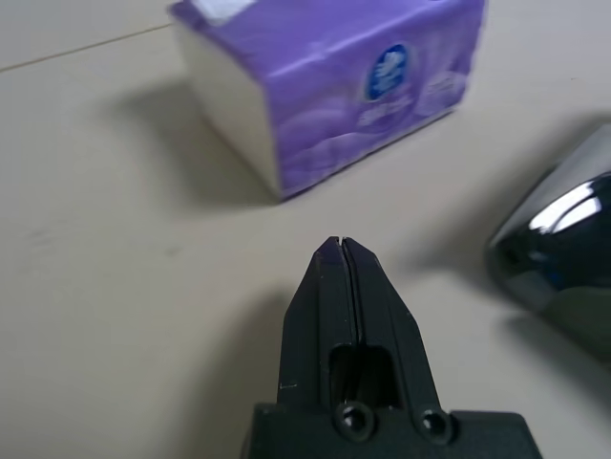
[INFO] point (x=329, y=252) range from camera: 11 centimeters
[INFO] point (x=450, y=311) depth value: 14 centimeters
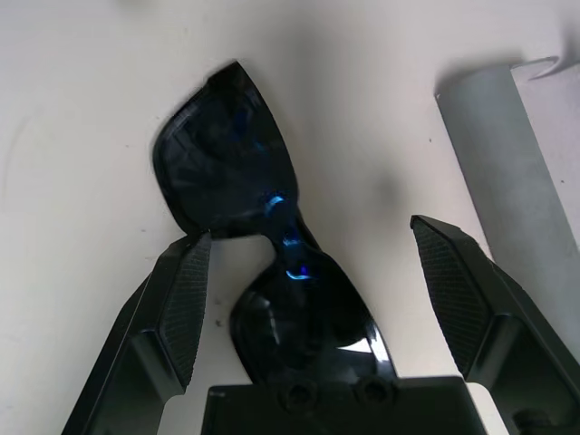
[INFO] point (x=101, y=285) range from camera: 14 centimeters
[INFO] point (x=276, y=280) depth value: 14 centimeters
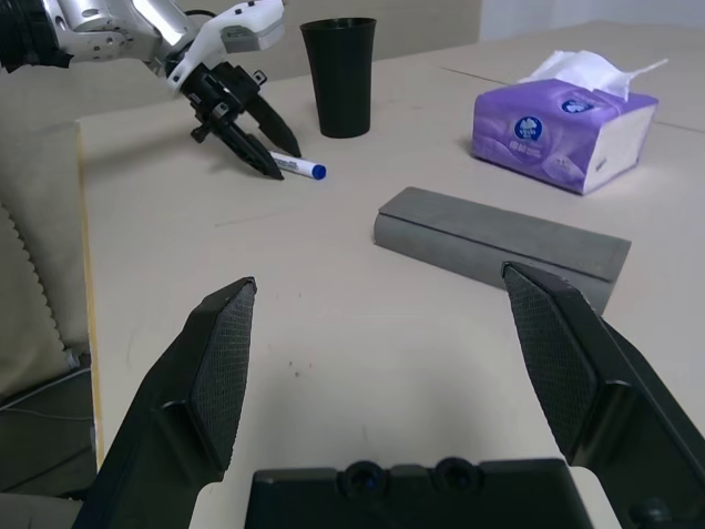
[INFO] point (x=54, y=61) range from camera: 36 centimeters
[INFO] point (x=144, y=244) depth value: 34 centimeters
